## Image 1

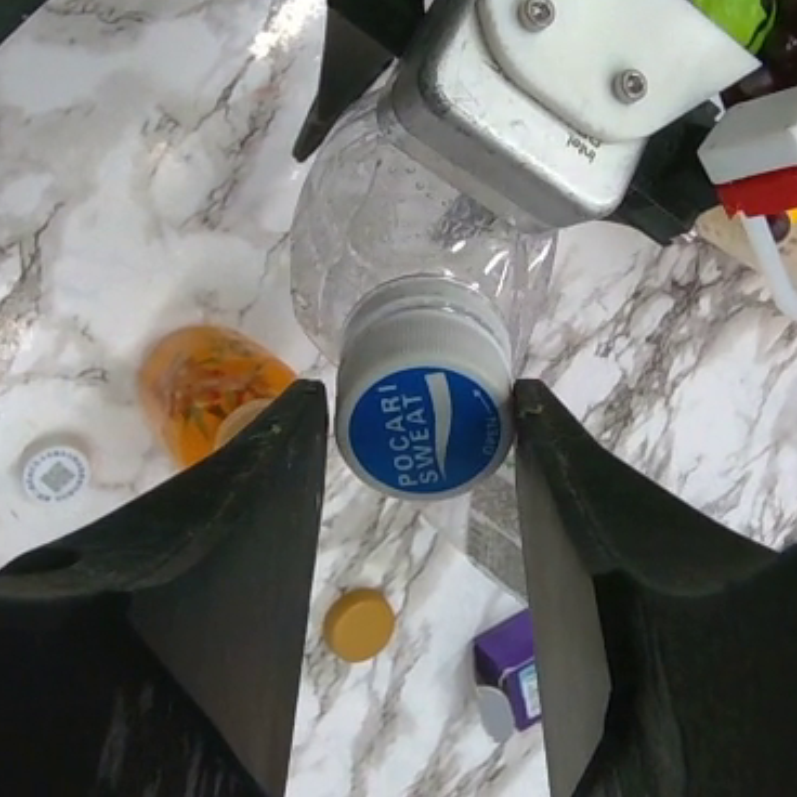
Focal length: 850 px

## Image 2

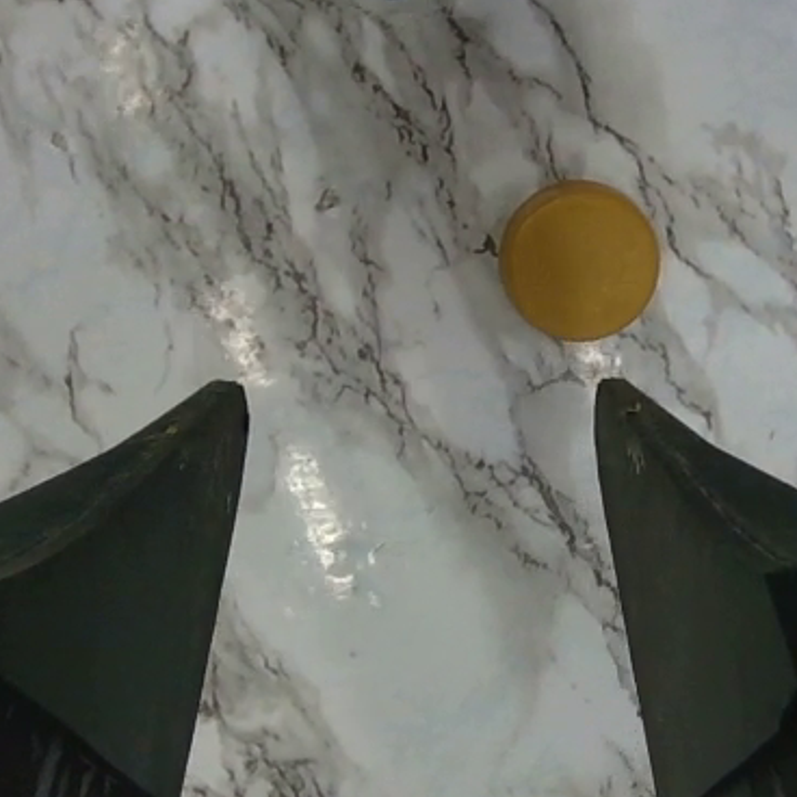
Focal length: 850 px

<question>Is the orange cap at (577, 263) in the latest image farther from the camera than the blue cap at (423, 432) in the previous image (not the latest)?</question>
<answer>yes</answer>
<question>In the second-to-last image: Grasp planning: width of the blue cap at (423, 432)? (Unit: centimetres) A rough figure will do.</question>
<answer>3 centimeters</answer>
